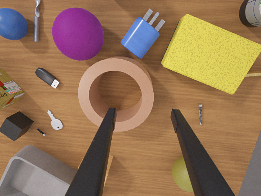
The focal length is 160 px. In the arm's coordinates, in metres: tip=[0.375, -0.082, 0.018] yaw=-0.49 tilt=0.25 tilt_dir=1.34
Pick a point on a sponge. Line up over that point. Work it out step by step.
Sponge: at (210, 54)
Spot straight below the gripper: (144, 89)
Error right in the image ≈ 0.083 m
Error up in the image ≈ 0.049 m
Image right, in the arm's axes = (cos(yaw), sin(yaw)) = (cos(-0.49), sin(-0.49)) = (0.882, -0.471)
Image up, in the arm's axes = (-sin(yaw), cos(yaw)) = (0.471, 0.882)
Move = error right · image right + error up · image up = 0.083 · (0.882, -0.471) + 0.049 · (0.471, 0.882) = (0.096, 0.004) m
New position = tip + move = (0.375, -0.082) + (0.096, 0.004) = (0.471, -0.078) m
Distance to move = √(0.096² + 0.004²) = 0.096 m
Lined up to begin with (within 0.02 m)? 0.096 ≥ 0.02, so no
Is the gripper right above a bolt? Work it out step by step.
Bolt: at (200, 112)
Spot straight below the gripper: (144, 89)
Error right in the image ≈ 0.094 m
Error up in the image ≈ -0.046 m
Image right, in the arm's axes = (cos(yaw), sin(yaw)) = (cos(-0.49), sin(-0.49)) = (0.882, -0.471)
Image up, in the arm's axes = (-sin(yaw), cos(yaw)) = (0.471, 0.882)
Move = error right · image right + error up · image up = 0.094 · (0.882, -0.471) + (-0.046) · (0.471, 0.882) = (0.061, -0.085) m
New position = tip + move = (0.375, -0.082) + (0.061, -0.085) = (0.436, -0.167) m
Distance to move = √(0.061² + (-0.085)²) = 0.105 m
Lined up (within 0.02 m)? 0.105 ≥ 0.02, so no
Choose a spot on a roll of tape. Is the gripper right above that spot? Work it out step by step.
Roll of tape: at (100, 108)
Spot straight below the gripper: (144, 89)
Error right in the image ≈ -0.068 m
Error up in the image ≈ -0.038 m
Image right, in the arm's axes = (cos(yaw), sin(yaw)) = (cos(-0.49), sin(-0.49)) = (0.882, -0.471)
Image up, in the arm's axes = (-sin(yaw), cos(yaw)) = (0.471, 0.882)
Move = error right · image right + error up · image up = -0.068 · (0.882, -0.471) + (-0.038) · (0.471, 0.882) = (-0.078, -0.001) m
New position = tip + move = (0.375, -0.082) + (-0.078, -0.001) = (0.297, -0.083) m
Distance to move = √((-0.078)² + (-0.001)²) = 0.078 m
Lined up (within 0.02 m)? 0.078 ≥ 0.02, so no
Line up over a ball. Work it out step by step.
Ball: at (78, 34)
Spot straight below the gripper: (144, 89)
Error right in the image ≈ -0.080 m
Error up in the image ≈ 0.069 m
Image right, in the arm's axes = (cos(yaw), sin(yaw)) = (cos(-0.49), sin(-0.49)) = (0.882, -0.471)
Image up, in the arm's axes = (-sin(yaw), cos(yaw)) = (0.471, 0.882)
Move = error right · image right + error up · image up = -0.080 · (0.882, -0.471) + 0.069 · (0.471, 0.882) = (-0.038, 0.099) m
New position = tip + move = (0.375, -0.082) + (-0.038, 0.099) = (0.337, 0.017) m
Distance to move = √((-0.038)² + 0.099²) = 0.106 m
Lined up to begin with (within 0.02 m)? 0.106 ≥ 0.02, so no
